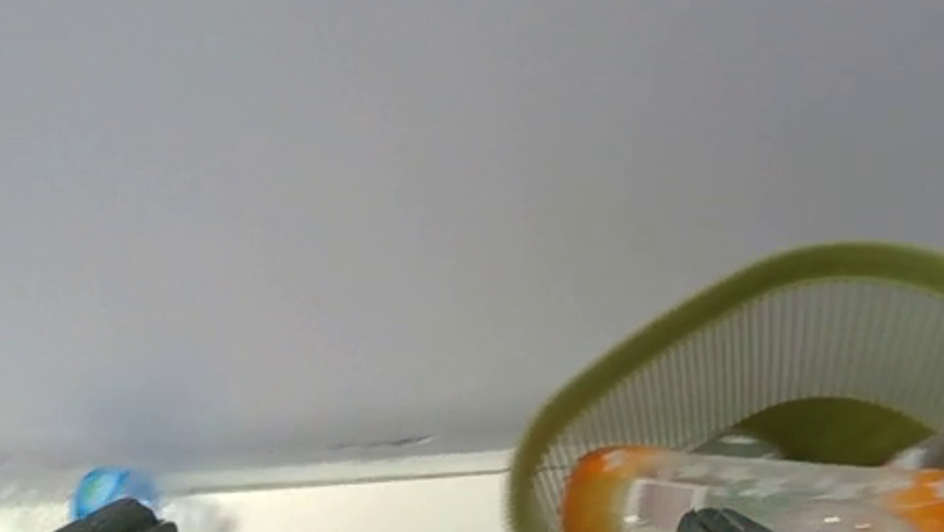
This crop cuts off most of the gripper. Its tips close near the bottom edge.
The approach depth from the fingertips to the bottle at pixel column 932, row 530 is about 7.3 centimetres.
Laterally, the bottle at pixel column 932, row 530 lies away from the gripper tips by 16.6 centimetres right.
